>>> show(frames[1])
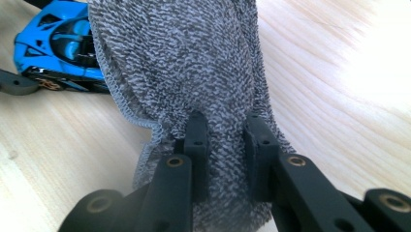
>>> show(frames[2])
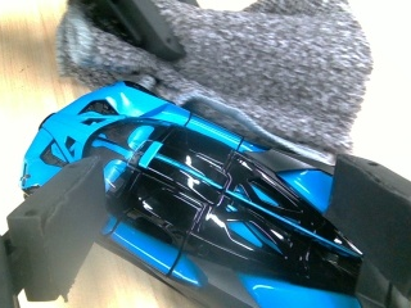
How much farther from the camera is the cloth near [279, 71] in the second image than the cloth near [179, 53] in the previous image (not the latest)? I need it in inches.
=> 1.0
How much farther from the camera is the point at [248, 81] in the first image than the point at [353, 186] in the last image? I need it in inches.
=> 0.9
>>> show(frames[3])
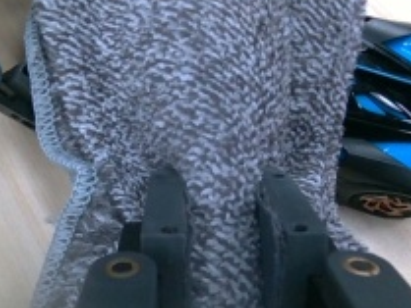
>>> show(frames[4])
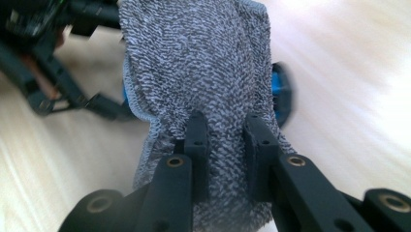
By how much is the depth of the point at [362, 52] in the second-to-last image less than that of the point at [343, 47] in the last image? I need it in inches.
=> 3.5
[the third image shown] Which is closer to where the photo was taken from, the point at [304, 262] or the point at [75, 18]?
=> point at [304, 262]
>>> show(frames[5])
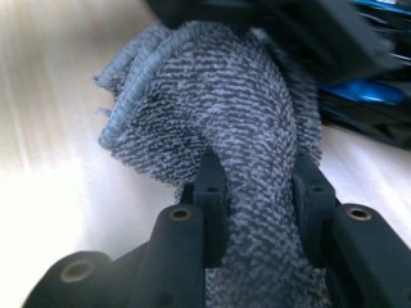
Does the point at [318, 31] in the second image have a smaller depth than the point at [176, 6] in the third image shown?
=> No
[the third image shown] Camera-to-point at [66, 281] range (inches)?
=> 3.4
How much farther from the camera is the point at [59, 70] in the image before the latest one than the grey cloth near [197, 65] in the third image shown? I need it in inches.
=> 2.1
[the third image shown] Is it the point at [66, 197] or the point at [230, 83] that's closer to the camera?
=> point at [230, 83]
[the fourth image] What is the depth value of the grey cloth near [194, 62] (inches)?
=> 3.8
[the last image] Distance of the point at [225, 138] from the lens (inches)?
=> 3.1
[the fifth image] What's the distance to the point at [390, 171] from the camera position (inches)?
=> 4.2
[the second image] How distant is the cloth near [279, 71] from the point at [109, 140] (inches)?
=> 3.0
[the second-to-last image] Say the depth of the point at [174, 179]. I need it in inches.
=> 2.3
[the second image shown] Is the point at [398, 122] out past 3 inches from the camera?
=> Yes
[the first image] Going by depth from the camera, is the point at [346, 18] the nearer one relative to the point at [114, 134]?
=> No
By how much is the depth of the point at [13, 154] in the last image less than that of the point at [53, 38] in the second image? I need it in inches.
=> 0.9
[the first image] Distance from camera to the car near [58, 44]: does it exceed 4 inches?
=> Yes
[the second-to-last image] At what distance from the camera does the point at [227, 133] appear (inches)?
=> 3.6
